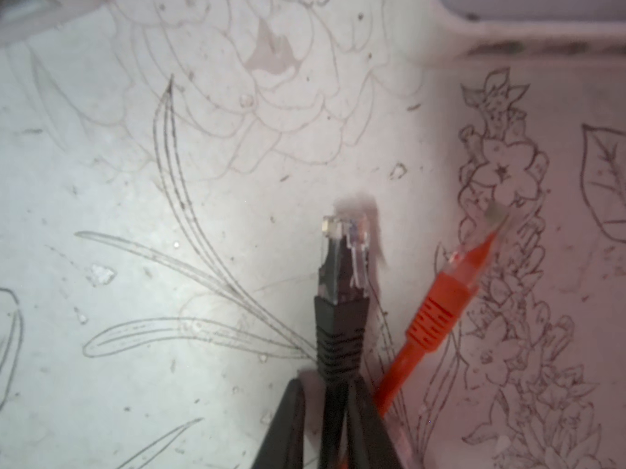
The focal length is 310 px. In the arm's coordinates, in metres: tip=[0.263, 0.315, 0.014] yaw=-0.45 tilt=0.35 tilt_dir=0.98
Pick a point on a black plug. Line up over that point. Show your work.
Black plug: pixel (342, 274)
Going straight down, the gripper lands at: (320, 395)
Offset right in the image ≈ 0.005 m
Offset up in the image ≈ 0.037 m
Image right, in the arm's axes = (cos(yaw), sin(yaw)) = (cos(-0.45), sin(-0.45)) = (0.900, -0.435)
Image up, in the arm's axes = (-sin(yaw), cos(yaw)) = (0.435, 0.900)
Move = offset right * image right + offset up * image up = 0.005 * (0.900, -0.435) + 0.037 * (0.435, 0.900) = (0.021, 0.031) m
New position = tip + move = (0.263, 0.315) + (0.021, 0.031) = (0.284, 0.346) m
Length of the move = sqrt(0.021^2 + 0.031^2) = 0.037 m
Lined up before the move (within 0.02 m)? 0.037 >= 0.02, so no
